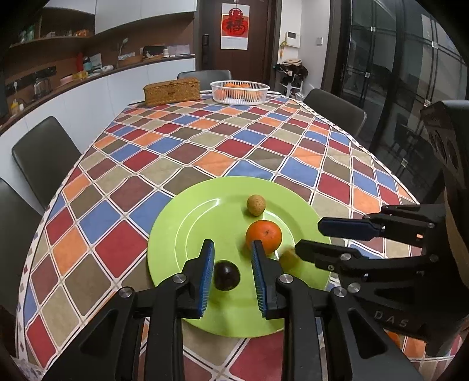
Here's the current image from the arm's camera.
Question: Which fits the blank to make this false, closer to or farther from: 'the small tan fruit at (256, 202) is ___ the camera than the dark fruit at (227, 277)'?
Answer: closer to

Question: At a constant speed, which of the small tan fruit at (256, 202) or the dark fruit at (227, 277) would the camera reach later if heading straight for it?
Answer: the small tan fruit

